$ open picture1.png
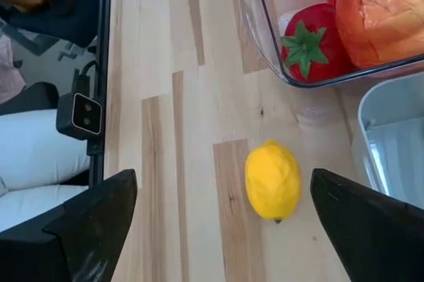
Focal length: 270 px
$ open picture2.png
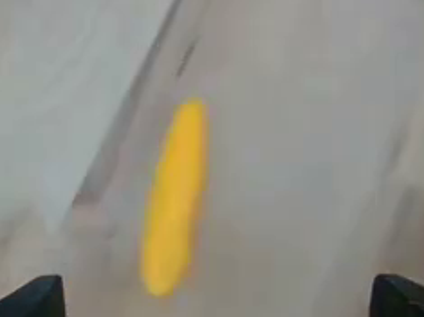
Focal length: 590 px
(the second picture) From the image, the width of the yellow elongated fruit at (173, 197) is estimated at 0.019 m.
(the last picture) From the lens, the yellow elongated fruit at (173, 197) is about 0.190 m away.
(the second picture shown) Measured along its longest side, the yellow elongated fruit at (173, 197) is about 0.067 m.
